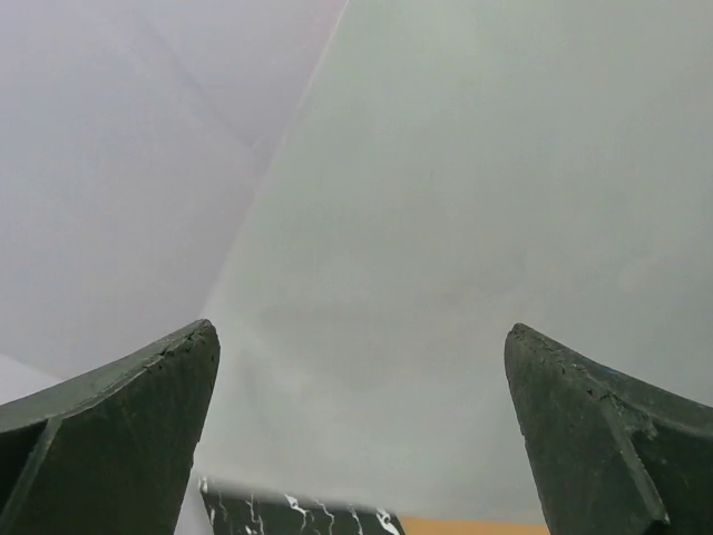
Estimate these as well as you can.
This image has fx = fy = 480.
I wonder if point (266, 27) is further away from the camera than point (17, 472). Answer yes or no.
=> Yes
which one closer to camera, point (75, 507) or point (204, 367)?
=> Point (75, 507)
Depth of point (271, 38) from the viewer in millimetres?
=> 611mm
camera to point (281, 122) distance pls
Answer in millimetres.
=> 666mm
